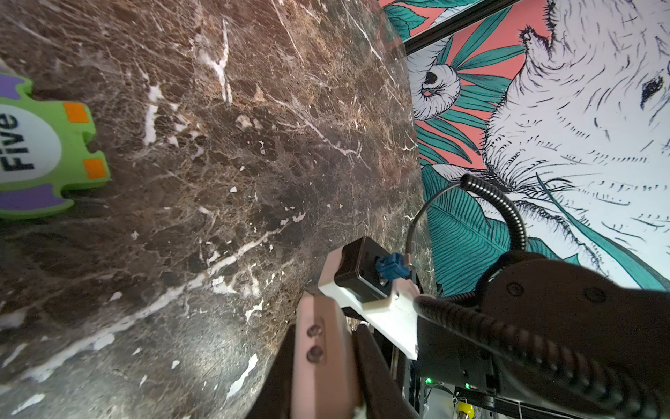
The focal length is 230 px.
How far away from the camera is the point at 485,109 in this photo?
26.44 inches

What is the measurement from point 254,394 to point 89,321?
0.415ft

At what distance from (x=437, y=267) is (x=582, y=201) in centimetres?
37.4

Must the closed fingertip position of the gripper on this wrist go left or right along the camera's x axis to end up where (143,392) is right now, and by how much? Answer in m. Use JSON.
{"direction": "left", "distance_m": 0.103}

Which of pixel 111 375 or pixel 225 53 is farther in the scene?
pixel 225 53

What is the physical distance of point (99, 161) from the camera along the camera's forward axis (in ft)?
0.379

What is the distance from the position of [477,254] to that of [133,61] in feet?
2.643

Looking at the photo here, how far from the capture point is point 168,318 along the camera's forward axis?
0.147 m

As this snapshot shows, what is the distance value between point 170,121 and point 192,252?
8.6 cm

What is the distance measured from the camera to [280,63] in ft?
0.842

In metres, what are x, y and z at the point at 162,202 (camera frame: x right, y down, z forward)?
(-0.107, 0.000, 0.152)

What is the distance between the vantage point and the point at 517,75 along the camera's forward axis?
2.065 feet

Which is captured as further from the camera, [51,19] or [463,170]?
[463,170]

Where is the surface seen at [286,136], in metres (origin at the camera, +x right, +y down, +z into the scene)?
(-0.045, -0.066, 0.252)

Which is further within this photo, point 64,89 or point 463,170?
point 463,170

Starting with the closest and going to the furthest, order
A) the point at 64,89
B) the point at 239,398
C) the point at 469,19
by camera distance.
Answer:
the point at 64,89 → the point at 239,398 → the point at 469,19

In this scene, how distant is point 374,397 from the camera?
60 millimetres

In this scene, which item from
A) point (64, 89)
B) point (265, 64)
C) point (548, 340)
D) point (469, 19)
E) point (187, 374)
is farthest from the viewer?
point (469, 19)

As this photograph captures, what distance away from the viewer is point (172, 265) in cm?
15.2

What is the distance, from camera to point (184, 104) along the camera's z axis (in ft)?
0.557

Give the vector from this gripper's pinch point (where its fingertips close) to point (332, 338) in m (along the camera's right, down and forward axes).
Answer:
(0.002, -0.009, -0.018)

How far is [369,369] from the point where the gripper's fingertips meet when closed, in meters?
0.029

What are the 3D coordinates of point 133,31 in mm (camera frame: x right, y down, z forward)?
(-124, -102, 150)

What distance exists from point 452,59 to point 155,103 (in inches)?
32.58

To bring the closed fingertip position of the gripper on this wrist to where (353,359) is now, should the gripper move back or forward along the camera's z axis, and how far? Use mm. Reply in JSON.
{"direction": "back", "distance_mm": 21}

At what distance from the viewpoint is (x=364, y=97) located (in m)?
0.427

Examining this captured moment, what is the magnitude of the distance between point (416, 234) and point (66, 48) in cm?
61.3
